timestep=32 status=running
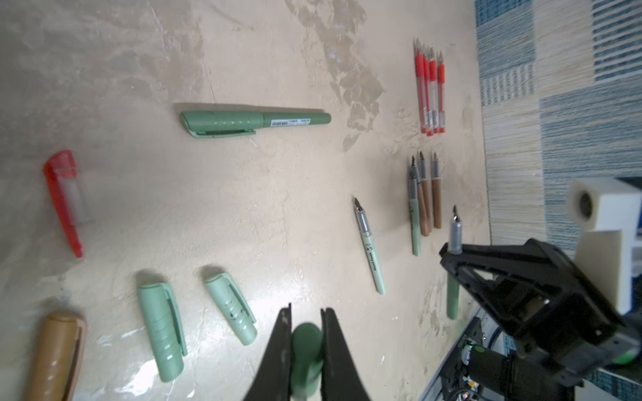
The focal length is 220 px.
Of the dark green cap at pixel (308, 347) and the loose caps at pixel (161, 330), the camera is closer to the dark green cap.
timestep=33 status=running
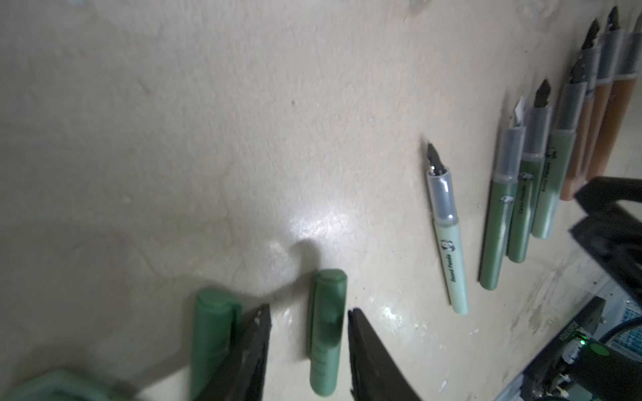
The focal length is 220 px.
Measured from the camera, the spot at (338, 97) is 8.6 centimetres away.
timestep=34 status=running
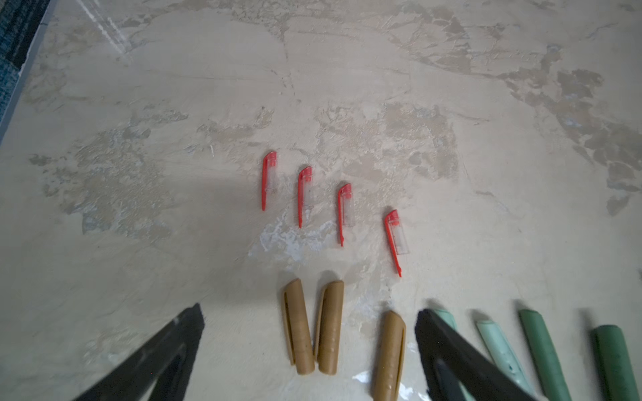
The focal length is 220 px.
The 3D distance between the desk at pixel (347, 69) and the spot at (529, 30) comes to 25.2 centimetres.
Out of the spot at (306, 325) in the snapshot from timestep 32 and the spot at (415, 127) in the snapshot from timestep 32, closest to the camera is the spot at (306, 325) in the snapshot from timestep 32.
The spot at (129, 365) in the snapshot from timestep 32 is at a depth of 13.5 centimetres.
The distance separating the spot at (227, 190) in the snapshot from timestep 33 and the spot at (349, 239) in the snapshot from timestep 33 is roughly 5.9 centimetres.
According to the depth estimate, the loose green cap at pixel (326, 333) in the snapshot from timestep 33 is 9.6 centimetres from the camera.
